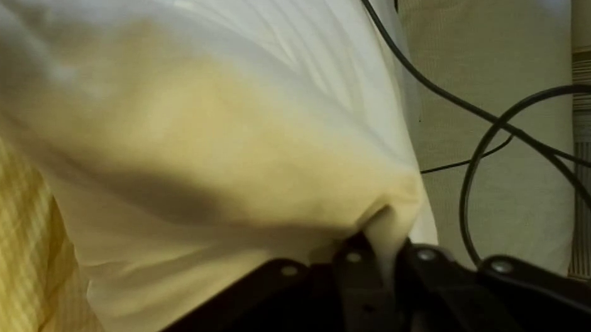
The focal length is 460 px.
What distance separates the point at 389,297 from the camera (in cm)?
10.1

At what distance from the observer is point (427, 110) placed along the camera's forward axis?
2.908ft

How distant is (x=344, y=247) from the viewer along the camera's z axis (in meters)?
0.13

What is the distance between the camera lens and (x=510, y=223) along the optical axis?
107.6 cm

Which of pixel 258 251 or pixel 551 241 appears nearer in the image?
pixel 258 251

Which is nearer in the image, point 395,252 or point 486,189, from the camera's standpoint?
point 395,252

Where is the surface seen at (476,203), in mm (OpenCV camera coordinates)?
(387, 80, 992)

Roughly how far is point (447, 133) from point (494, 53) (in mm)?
243

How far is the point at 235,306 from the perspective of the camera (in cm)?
10.2

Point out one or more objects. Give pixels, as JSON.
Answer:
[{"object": "pillow", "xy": [232, 135]}]

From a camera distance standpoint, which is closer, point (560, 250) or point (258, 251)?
point (258, 251)

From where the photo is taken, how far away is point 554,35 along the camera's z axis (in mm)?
1159

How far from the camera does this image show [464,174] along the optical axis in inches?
38.02

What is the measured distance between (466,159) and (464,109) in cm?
10.4

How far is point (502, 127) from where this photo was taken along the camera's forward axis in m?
1.03

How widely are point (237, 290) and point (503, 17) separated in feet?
3.62

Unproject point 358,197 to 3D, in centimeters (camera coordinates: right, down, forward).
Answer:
(2.0, 1.0, 14.3)

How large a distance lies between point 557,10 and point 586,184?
0.45 meters
